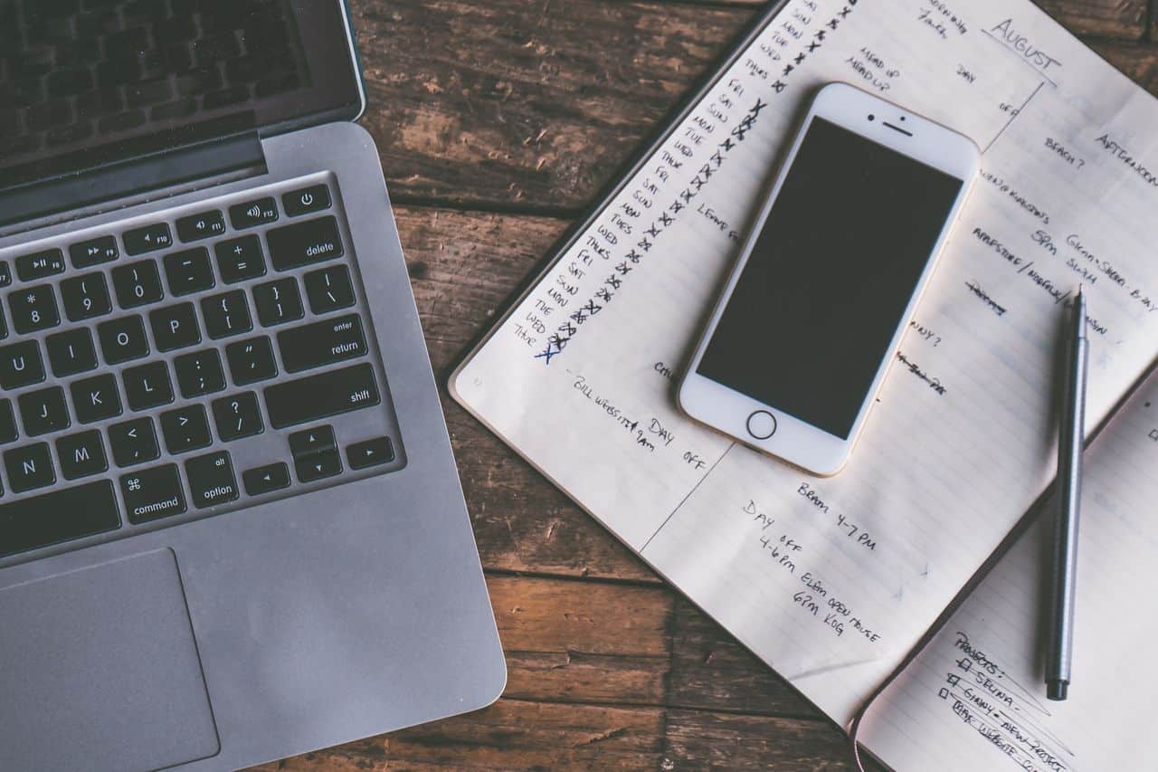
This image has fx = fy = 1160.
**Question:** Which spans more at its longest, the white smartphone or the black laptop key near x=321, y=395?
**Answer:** white smartphone

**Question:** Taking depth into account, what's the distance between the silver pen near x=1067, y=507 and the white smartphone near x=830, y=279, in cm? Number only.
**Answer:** 12.2

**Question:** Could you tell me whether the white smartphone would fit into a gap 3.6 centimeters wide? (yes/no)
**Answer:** No

